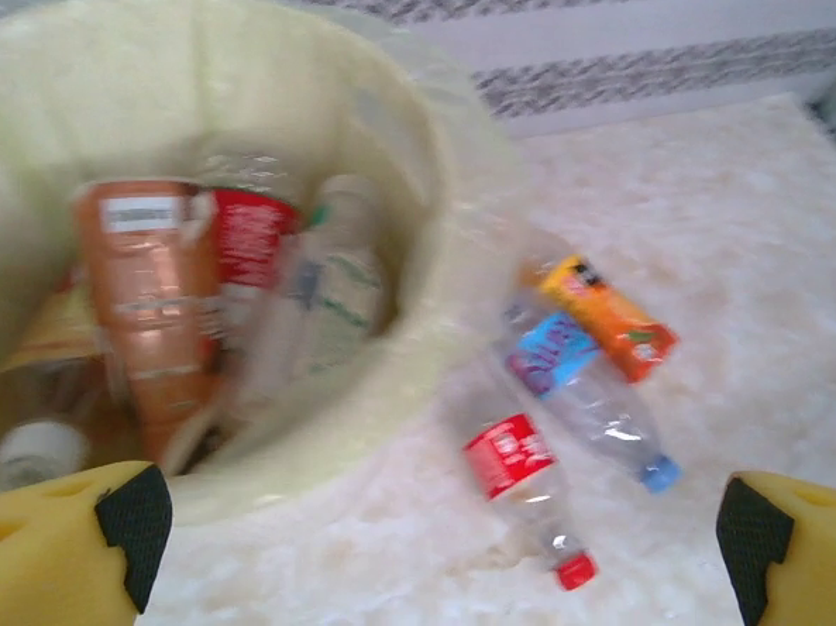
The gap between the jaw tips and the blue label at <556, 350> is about 38 cm.
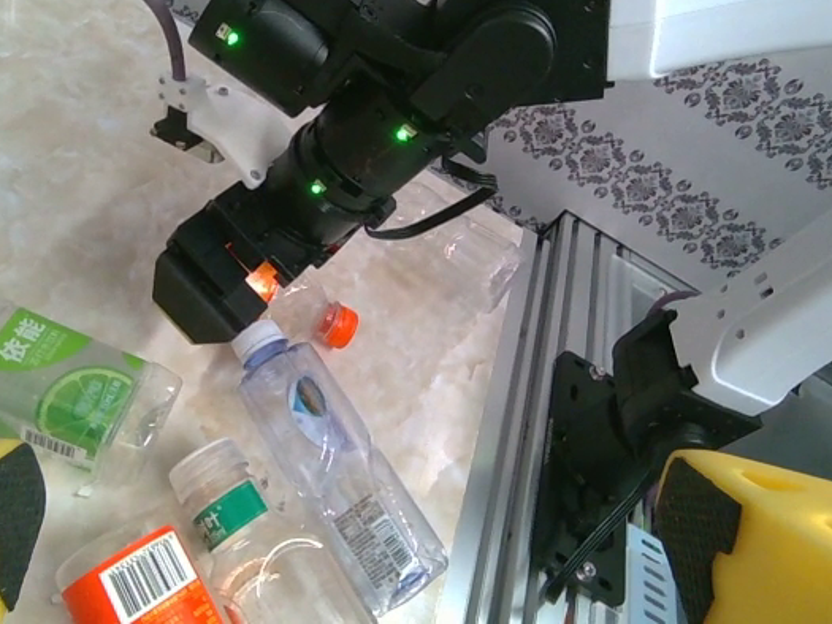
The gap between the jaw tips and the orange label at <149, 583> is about 22 cm.
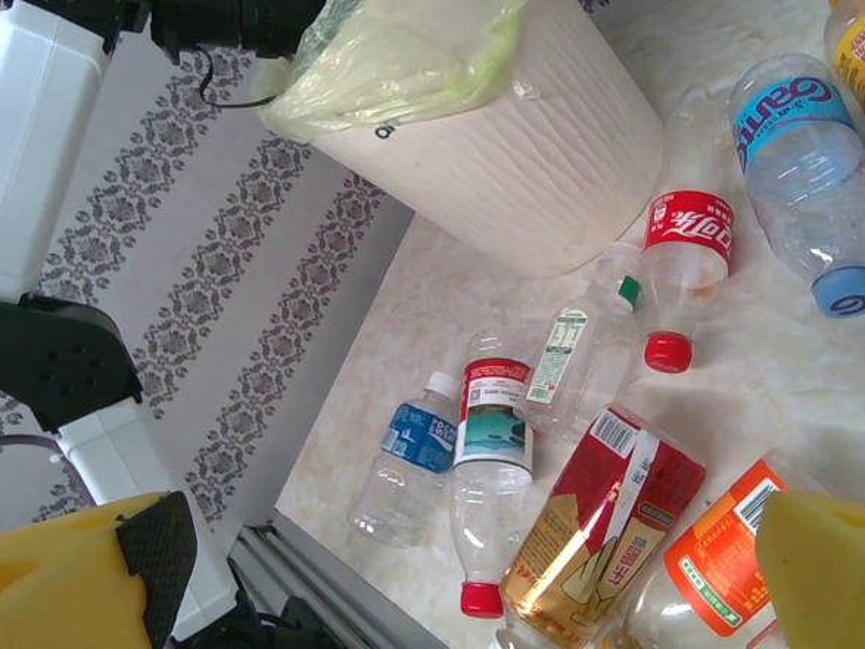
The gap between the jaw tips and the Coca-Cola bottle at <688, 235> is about 35 cm.
